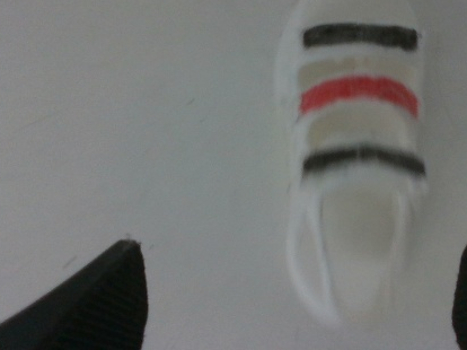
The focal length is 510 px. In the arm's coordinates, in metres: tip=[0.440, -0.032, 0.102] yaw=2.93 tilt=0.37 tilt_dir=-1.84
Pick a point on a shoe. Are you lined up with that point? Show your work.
Shoe: at (354, 147)
Spot straight below the gripper: (281, 232)
Offset right in the picture ≈ 0.022 m
Offset up in the picture ≈ 0.033 m
Picture right, in the arm's axes = (cos(yaw), sin(yaw)) = (cos(2.93), sin(2.93)) = (-0.978, 0.210)
Picture up, in the arm's axes = (-sin(yaw), cos(yaw)) = (-0.210, -0.978)
Move = offset right × picture right + offset up × picture up = 0.022 × (-0.978, 0.210) + 0.033 × (-0.210, -0.978) = (-0.028, -0.028) m
Goal = tip + move = (0.440, -0.032) + (-0.028, -0.028) = (0.412, -0.060) m
Distance to move = √((-0.028)² + (-0.028)²) = 0.040 m
Lined up (within 0.02 m)? 0.040 ≥ 0.02, so no
